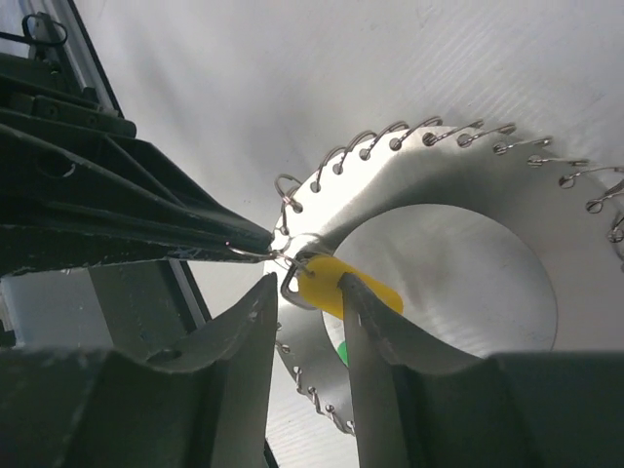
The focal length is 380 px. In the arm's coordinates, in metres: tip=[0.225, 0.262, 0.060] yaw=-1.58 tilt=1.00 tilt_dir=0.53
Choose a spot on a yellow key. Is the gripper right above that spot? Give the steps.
Yellow key: pixel (319, 290)
Going straight down, the gripper lands at: (308, 282)
Gap right in the image ≈ 0.004 m
Gap up in the image ≈ -0.003 m
Image right, in the arm's axes = (cos(yaw), sin(yaw)) = (cos(-1.58), sin(-1.58)) = (-0.009, -1.000)
Image up, in the arm's axes = (-sin(yaw), cos(yaw)) = (1.000, -0.009)
Move = gap right × image right + gap up × image up = 0.004 × (-0.009, -1.000) + (-0.003) × (1.000, -0.009) = (-0.003, -0.004) m
Goal = tip + move = (0.225, 0.262) + (-0.003, -0.004) = (0.222, 0.258) m
Distance to move = √((-0.003)² + (-0.004)²) = 0.005 m
Lined up (within 0.02 m)? 0.005 < 0.02, so yes
